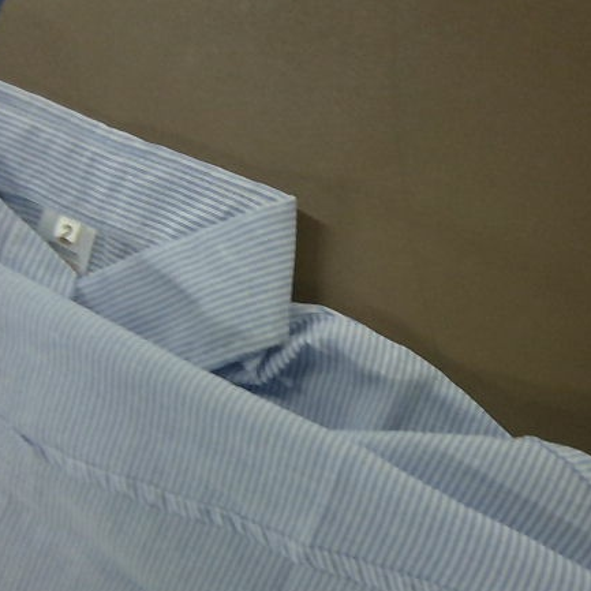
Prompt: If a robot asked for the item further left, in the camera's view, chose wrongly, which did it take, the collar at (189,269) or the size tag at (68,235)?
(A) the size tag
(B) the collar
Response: (B)

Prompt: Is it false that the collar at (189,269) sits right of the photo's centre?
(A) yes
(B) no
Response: (A)

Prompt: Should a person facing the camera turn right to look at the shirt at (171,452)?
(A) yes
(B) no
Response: (A)

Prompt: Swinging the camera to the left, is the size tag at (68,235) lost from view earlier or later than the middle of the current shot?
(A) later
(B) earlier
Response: (A)

